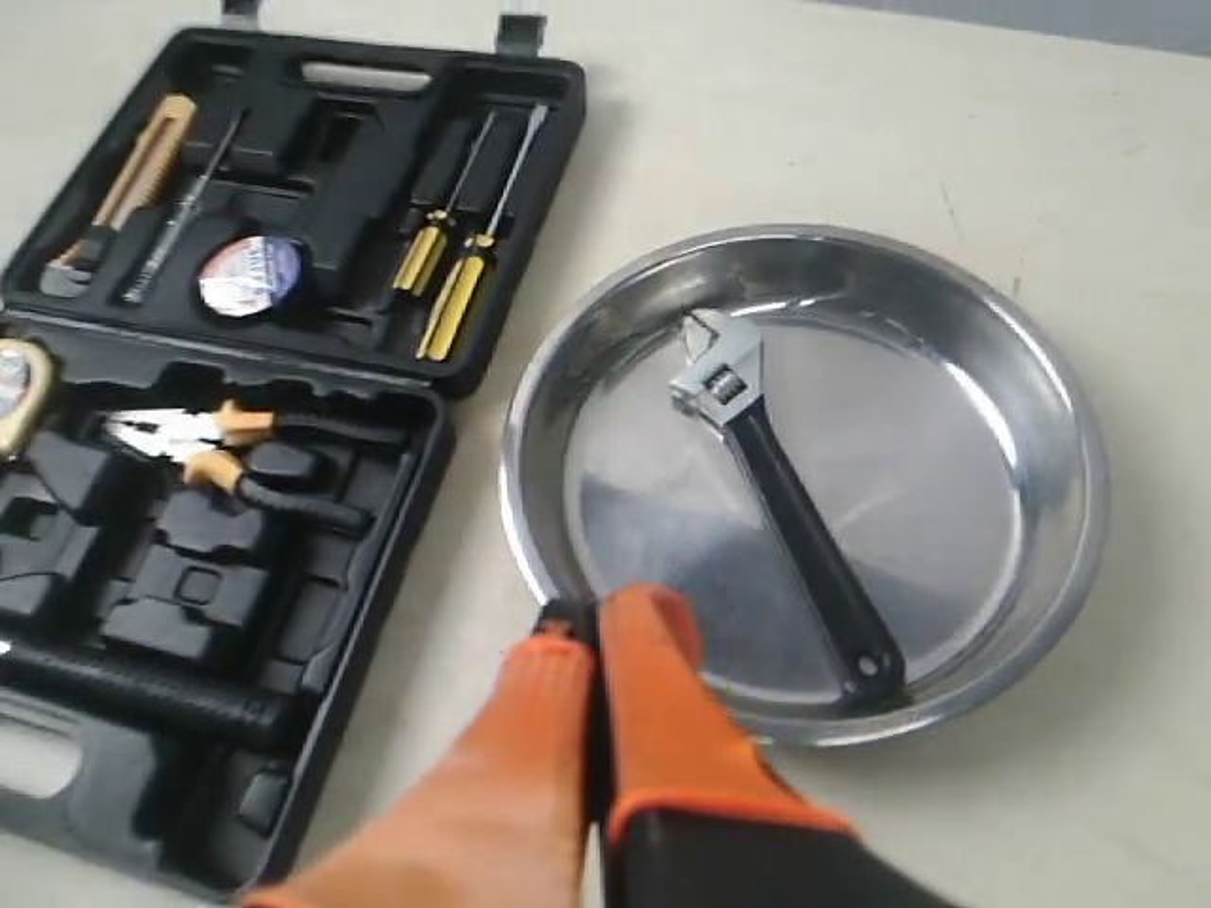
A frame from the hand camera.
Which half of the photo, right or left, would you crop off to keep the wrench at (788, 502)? left
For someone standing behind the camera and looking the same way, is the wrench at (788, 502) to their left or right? right
